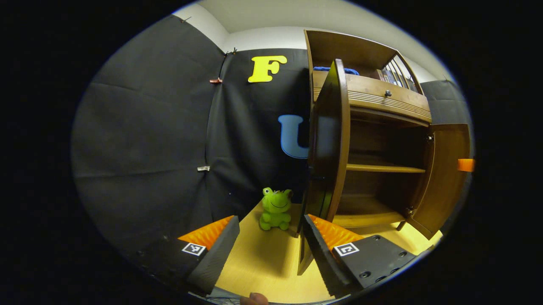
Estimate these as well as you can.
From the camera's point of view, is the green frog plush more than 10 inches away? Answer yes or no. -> Yes.
